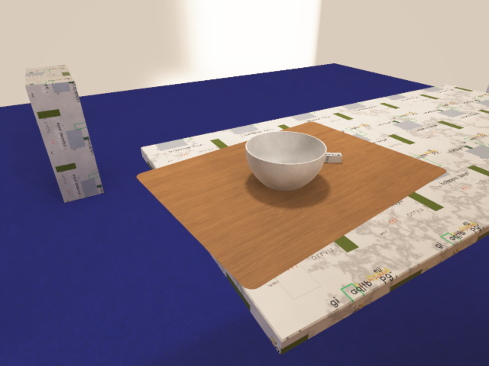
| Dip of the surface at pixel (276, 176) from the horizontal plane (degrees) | 75° |
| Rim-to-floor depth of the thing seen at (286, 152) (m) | 0.078 meters |
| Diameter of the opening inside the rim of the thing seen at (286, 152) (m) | 0.165 meters |
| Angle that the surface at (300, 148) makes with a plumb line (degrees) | 17° |
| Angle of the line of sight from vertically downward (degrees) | 60° |
